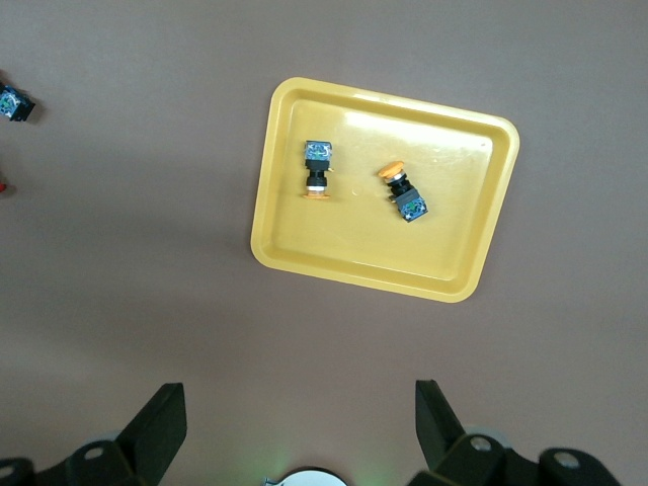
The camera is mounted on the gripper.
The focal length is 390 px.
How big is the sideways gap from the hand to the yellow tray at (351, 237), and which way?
Right: 2.1 in
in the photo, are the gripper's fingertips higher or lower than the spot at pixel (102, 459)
Higher
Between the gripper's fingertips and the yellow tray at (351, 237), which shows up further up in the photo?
The yellow tray at (351, 237)
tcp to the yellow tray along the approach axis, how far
About 16.7 in
